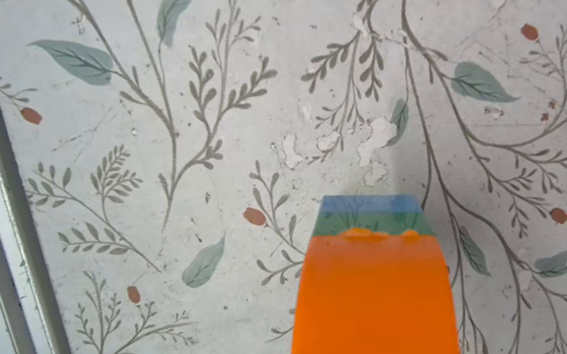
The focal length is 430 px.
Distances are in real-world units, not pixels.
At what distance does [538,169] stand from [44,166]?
0.756 ft

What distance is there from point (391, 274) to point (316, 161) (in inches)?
4.76

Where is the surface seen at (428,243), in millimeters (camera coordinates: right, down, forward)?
(33, 14, 91)

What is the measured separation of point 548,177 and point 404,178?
2.76 inches

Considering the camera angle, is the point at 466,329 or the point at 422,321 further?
the point at 466,329

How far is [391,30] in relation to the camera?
0.18m

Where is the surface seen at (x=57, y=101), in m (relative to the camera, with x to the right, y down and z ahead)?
(-0.096, -0.031, 0.215)

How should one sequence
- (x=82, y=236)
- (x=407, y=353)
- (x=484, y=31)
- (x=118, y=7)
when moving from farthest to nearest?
(x=82, y=236) → (x=118, y=7) → (x=484, y=31) → (x=407, y=353)

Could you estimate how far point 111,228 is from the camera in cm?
22.5

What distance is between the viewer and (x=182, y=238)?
0.723 feet

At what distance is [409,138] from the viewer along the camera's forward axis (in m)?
0.19

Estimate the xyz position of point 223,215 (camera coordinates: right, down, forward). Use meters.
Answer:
(-0.026, 0.017, 0.215)

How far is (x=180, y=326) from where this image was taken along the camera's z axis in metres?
0.23

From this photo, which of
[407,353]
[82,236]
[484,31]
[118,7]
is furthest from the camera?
[82,236]

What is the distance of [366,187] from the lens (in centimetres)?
20.1

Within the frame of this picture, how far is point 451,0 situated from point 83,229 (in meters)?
0.20

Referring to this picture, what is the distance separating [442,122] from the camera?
0.620 ft

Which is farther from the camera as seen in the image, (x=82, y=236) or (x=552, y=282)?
(x=82, y=236)

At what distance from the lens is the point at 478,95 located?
184 millimetres

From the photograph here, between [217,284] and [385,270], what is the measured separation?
0.15 meters

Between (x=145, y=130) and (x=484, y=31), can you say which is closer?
(x=484, y=31)

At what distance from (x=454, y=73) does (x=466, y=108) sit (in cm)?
1.6

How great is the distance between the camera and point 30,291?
0.778 ft
